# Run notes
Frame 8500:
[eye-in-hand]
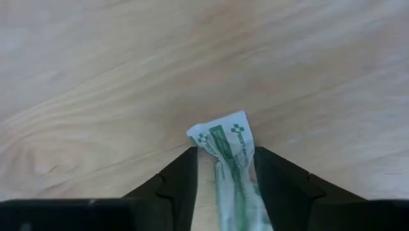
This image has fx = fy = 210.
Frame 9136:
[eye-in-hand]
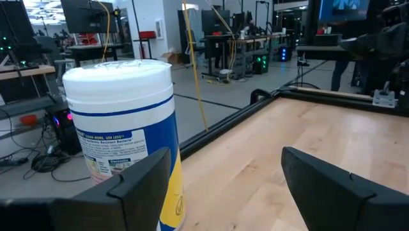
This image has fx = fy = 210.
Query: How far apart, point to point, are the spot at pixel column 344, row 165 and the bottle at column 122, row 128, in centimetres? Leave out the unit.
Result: 38.6
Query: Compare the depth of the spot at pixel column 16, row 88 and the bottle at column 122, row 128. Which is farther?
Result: spot at pixel column 16, row 88
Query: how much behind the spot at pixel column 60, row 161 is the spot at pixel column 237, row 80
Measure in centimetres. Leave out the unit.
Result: 220.1
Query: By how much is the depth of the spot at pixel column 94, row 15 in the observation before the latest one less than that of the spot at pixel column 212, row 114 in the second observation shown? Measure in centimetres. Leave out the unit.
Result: 252.7
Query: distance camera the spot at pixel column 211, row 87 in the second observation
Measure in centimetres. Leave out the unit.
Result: 369.9
